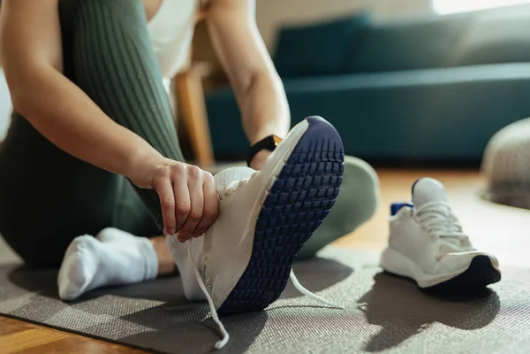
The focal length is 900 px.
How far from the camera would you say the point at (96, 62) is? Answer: 1.27 meters
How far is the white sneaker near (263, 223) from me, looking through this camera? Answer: 1.07 meters
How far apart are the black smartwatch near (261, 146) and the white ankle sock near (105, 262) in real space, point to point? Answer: 0.30 meters
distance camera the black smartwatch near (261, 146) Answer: 1.32 meters
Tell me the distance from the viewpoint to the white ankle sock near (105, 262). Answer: 1.36 meters
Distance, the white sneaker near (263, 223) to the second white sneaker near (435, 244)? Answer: 0.34 meters
